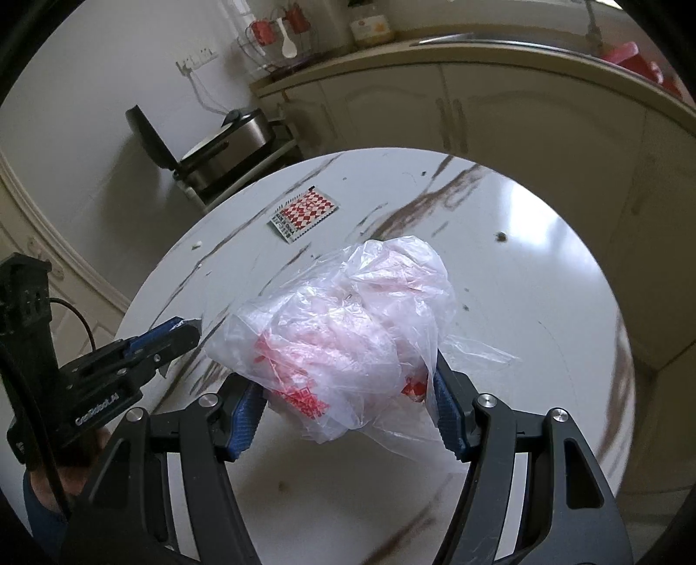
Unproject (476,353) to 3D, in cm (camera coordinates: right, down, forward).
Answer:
(7.2, 3.9, 12.8)

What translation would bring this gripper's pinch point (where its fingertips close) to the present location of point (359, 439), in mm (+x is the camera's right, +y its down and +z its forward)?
(8, 48, -6)

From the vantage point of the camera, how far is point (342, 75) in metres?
0.557

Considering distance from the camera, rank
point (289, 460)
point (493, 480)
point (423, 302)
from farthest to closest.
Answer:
point (289, 460), point (423, 302), point (493, 480)

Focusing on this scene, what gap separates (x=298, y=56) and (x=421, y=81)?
65.2 centimetres

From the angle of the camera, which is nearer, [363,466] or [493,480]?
[493,480]

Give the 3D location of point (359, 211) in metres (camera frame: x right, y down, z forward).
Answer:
(0.015, -0.062, 0.235)

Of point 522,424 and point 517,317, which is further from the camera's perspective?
point 517,317

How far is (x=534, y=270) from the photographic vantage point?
140 mm

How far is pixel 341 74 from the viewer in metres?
0.559

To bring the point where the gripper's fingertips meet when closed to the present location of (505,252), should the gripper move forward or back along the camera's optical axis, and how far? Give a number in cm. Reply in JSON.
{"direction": "forward", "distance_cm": 2.7}

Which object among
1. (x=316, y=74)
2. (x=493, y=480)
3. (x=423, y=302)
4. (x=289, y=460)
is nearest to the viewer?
(x=493, y=480)

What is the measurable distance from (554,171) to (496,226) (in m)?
0.399

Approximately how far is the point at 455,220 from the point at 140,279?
1.171 meters

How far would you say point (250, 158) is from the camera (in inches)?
30.17

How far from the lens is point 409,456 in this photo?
0.358ft

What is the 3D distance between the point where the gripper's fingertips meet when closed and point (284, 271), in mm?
115

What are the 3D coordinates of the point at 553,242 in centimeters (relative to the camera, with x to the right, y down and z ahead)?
(15.0, -2.7, 14.5)

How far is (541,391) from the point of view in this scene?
0.100m

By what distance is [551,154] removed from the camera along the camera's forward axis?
13.76 inches

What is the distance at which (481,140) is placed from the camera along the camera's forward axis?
1.494 feet

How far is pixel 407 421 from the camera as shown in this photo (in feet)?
0.354

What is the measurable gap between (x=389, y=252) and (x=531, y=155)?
0.509 meters

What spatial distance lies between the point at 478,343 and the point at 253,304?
0.383 feet

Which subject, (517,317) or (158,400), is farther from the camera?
(158,400)

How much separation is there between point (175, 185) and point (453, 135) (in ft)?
3.172

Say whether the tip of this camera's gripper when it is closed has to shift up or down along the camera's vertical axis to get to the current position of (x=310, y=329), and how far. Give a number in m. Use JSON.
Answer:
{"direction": "up", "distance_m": 0.020}
